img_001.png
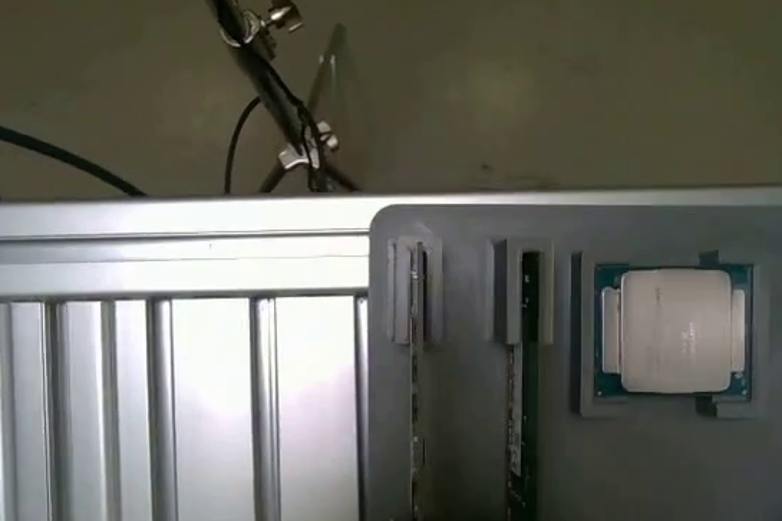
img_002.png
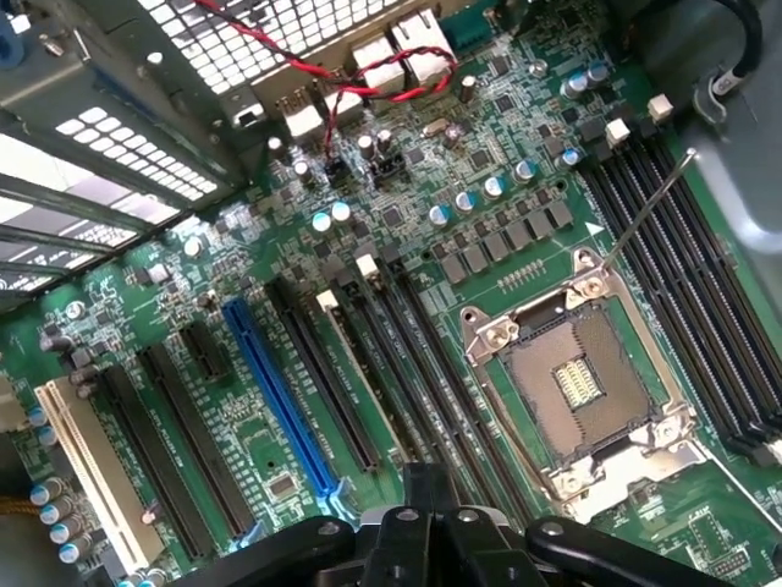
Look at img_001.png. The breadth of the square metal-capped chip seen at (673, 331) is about 2.0 inches.
